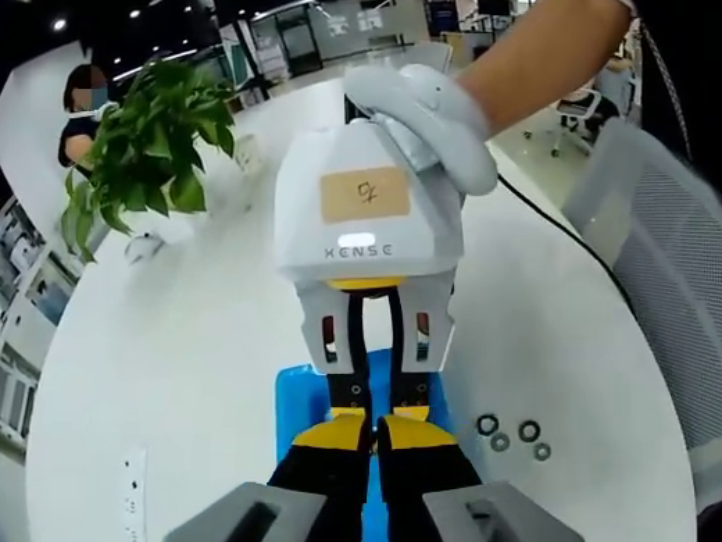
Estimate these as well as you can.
Tell me which of the spot at (197, 91) and the spot at (365, 79) sits nearer to the lens.
1) the spot at (197, 91)
2) the spot at (365, 79)
Answer: 2
Give me the direct distance from the spot at (263, 120) to the spot at (224, 434).
1) 43.5 inches
2) 66.1 inches
Answer: 1
100 inches — is the spot at (279, 81) closer than that to the camera?
1) Yes
2) No
Answer: 2
Depth of the spot at (263, 120) from the viewer?
1) 39.4 inches
2) 21.0 inches
Answer: 1
